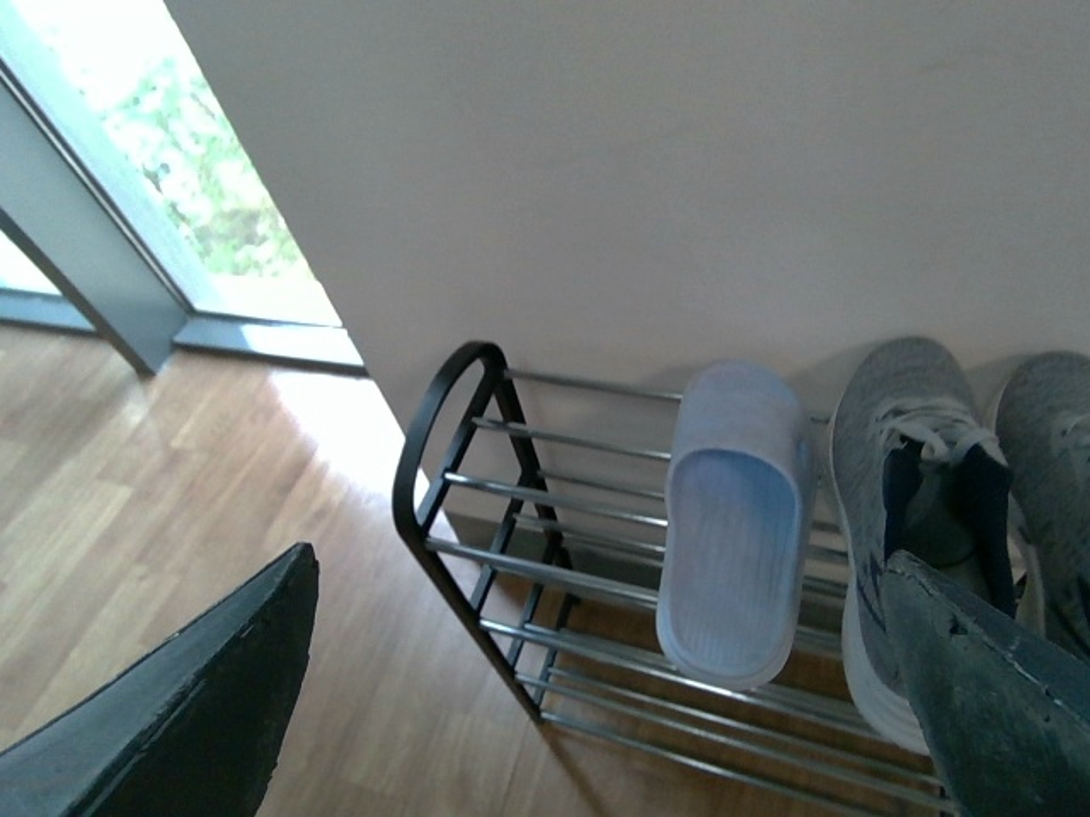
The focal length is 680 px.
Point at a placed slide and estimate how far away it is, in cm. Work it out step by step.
Position in the image: (733, 519)
Edges: (668, 518), (809, 533)
Span in the image = √((809 − 668)² + (533 − 518)²) = 142 px
True span ≈ 9.0 cm
Distance from the camera = focal length × true span / span in the image = 680 × 9.0 / 142 = 43.1 cm
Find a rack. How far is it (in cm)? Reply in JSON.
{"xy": [447, 468], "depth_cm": 53.6}
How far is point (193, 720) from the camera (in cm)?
6.9
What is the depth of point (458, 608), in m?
0.59
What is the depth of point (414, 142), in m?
0.46
